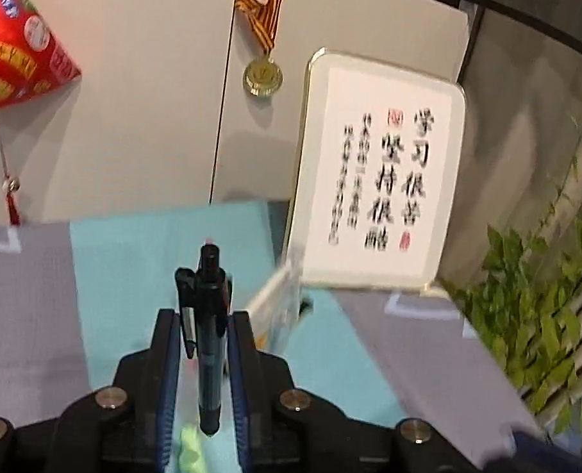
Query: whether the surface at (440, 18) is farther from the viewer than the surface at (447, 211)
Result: yes
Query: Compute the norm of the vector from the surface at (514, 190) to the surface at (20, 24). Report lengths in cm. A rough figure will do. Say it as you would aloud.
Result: ninety-seven centimetres
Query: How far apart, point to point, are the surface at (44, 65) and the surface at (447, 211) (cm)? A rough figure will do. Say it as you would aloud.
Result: fifty-one centimetres
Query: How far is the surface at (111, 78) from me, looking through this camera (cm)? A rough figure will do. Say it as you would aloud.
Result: fifty centimetres
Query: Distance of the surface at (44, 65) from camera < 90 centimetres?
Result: yes
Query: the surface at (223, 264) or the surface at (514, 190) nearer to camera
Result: the surface at (223, 264)
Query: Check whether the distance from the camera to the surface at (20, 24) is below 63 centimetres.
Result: yes
